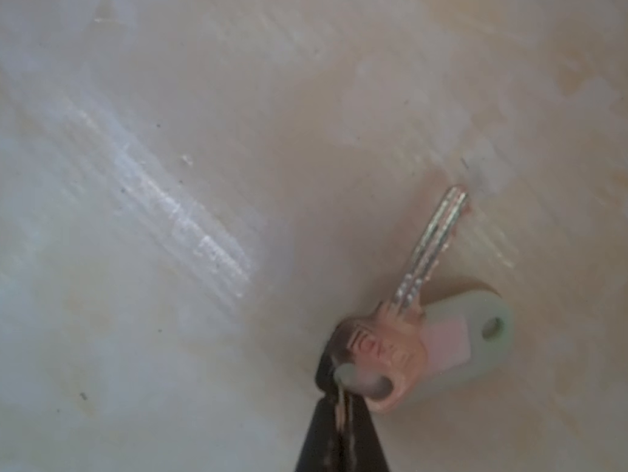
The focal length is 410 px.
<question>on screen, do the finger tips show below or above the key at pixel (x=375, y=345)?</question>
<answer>The finger tips appear below the key at pixel (x=375, y=345) in the image.</answer>
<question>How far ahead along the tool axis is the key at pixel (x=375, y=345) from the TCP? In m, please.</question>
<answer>0.011 m more.</answer>
